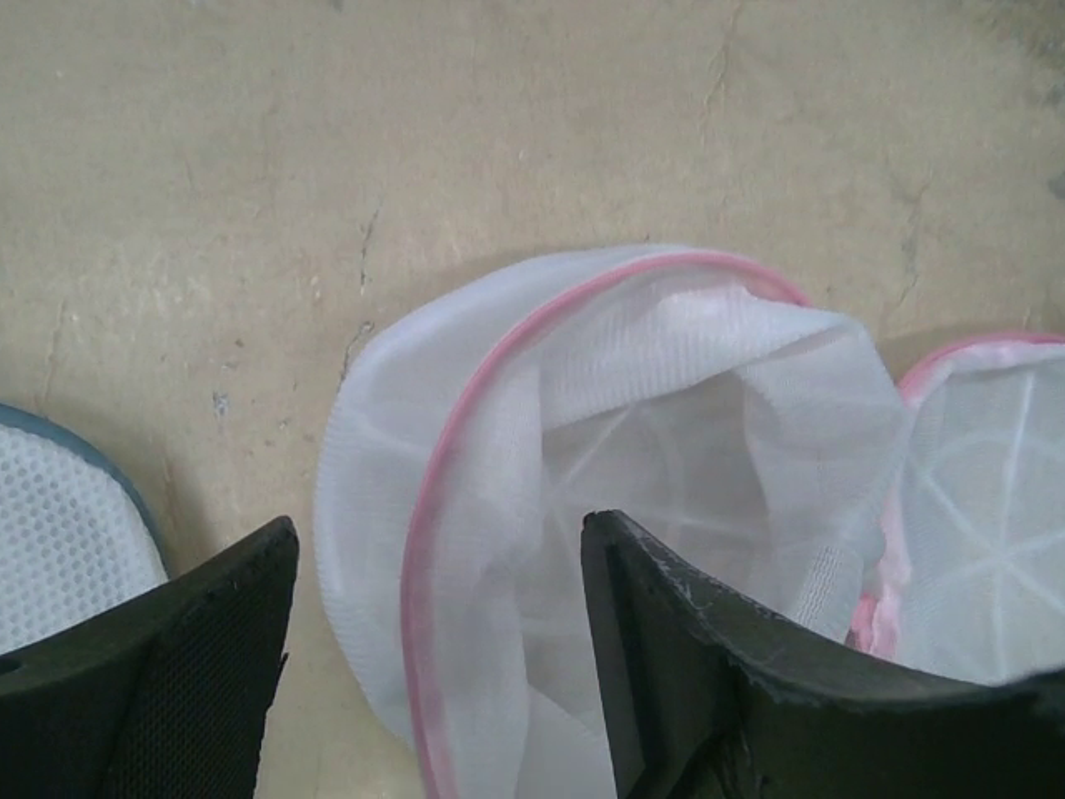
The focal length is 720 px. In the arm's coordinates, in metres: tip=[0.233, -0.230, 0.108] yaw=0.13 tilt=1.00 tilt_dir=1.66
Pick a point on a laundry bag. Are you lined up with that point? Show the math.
Laundry bag: at (626, 378)
Going straight down, the gripper lands at: (447, 527)
Offset right in the picture ≈ 0.051 m
Offset up in the picture ≈ 0.043 m
Picture right, in the arm's axes = (cos(yaw), sin(yaw)) = (cos(0.13), sin(0.13)) = (0.992, 0.130)
Picture up, in the arm's axes = (-sin(yaw), cos(yaw)) = (-0.130, 0.992)
Move = offset right × picture right + offset up × picture up = 0.051 × (0.992, 0.130) + 0.043 × (-0.130, 0.992) = (0.045, 0.049) m
Target = tip + move = (0.233, -0.230) + (0.045, 0.049) = (0.278, -0.181) m
Length of the move = √(0.045² + 0.049²) = 0.067 m
Lined up (within 0.02 m)? 0.067 ≥ 0.02, so no
